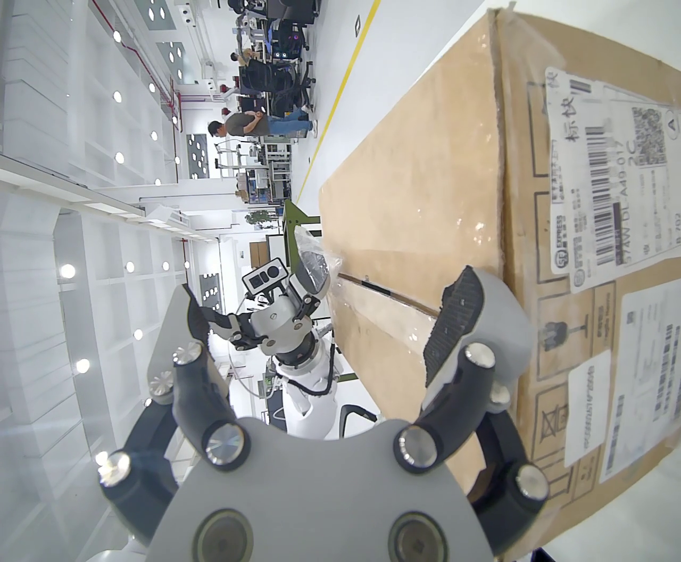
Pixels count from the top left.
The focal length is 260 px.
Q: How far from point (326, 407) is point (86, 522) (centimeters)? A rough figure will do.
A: That's roughly 600cm.
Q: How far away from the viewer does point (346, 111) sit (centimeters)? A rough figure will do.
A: Close to 203cm.
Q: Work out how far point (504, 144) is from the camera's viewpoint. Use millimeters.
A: About 83mm from the camera.
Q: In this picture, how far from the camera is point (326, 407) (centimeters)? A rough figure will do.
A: Looks like 39cm.
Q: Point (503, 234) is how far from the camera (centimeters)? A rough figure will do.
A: 9cm.
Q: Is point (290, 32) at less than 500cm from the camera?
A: yep
